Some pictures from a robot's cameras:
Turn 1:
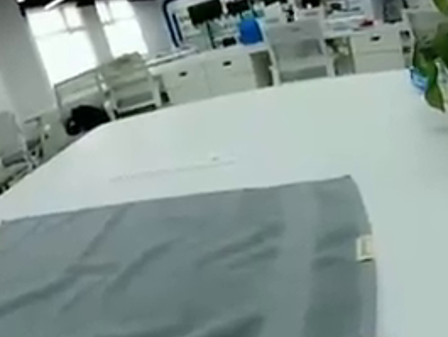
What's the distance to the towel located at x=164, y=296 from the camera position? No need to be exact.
13 inches
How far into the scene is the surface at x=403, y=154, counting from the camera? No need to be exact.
20 inches
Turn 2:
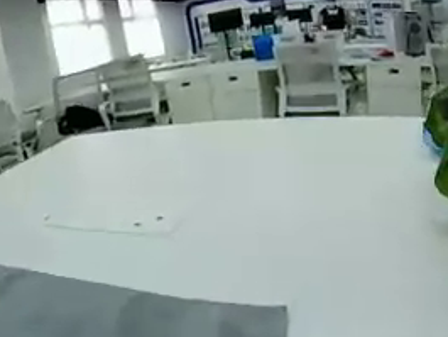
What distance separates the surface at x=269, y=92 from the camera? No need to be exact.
111 inches
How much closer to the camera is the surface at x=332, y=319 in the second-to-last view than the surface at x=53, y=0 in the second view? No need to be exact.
195 inches
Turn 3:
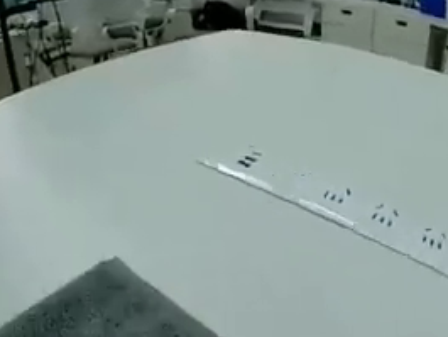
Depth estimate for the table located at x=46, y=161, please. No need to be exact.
13 inches
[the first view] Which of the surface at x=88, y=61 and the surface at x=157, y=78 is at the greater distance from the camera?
The surface at x=88, y=61
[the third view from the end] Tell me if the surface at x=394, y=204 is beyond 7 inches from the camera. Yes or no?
Yes
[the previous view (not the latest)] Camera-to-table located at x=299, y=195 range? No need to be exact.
21 inches
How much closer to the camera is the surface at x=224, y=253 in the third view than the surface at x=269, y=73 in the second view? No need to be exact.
101 inches
